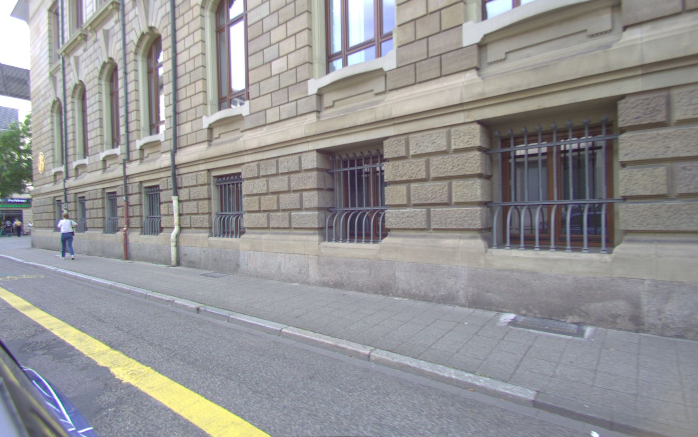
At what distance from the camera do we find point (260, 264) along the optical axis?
832 centimetres

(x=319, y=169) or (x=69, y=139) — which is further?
(x=69, y=139)

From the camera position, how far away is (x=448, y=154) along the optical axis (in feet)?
18.0

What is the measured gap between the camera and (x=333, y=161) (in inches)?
298

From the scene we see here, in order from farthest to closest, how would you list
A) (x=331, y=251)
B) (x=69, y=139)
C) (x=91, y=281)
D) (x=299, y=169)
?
1. (x=69, y=139)
2. (x=91, y=281)
3. (x=299, y=169)
4. (x=331, y=251)

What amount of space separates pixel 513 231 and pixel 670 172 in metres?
2.11

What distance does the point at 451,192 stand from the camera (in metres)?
5.50

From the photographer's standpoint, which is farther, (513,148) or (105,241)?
(105,241)

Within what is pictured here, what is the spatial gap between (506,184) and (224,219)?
271 inches

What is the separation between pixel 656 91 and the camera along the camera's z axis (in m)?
3.99

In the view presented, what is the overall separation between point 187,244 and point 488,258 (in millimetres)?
8385

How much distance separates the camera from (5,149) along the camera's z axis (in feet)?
128

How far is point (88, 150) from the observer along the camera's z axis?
53.2 feet

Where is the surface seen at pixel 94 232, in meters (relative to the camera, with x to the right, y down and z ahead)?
(-10.56, 0.63, 15.36)

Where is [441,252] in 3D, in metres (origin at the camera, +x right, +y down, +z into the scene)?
(1.50, 0.53, 5.52)

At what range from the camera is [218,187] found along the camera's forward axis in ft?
32.7

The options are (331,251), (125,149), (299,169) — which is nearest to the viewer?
(331,251)

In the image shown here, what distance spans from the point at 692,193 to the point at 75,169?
68.8ft

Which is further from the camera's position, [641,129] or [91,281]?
[91,281]

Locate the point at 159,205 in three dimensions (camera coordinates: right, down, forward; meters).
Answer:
(-6.19, -0.36, 12.16)

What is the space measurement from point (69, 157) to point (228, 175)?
12848mm

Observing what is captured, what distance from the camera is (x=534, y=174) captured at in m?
5.52

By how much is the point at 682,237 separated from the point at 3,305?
10.7 meters
